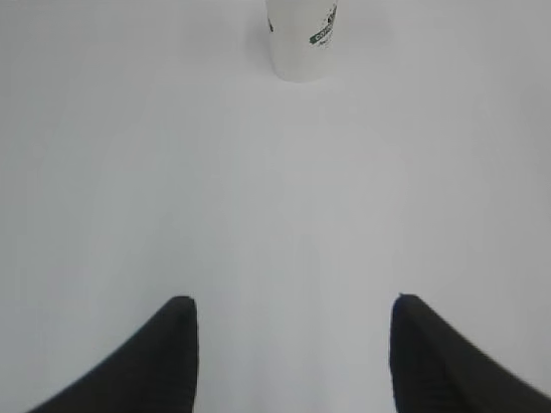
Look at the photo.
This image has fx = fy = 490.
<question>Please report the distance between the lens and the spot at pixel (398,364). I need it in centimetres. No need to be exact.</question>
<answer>11 centimetres.</answer>
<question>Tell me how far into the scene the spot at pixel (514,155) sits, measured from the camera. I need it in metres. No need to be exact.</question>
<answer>0.46 metres.</answer>
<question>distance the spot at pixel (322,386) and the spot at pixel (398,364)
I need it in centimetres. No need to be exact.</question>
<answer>24 centimetres.</answer>
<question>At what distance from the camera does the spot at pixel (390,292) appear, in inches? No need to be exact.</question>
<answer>15 inches.</answer>
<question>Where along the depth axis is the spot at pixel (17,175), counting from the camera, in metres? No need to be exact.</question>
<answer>0.46 metres.</answer>
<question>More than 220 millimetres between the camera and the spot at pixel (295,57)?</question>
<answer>Yes.</answer>
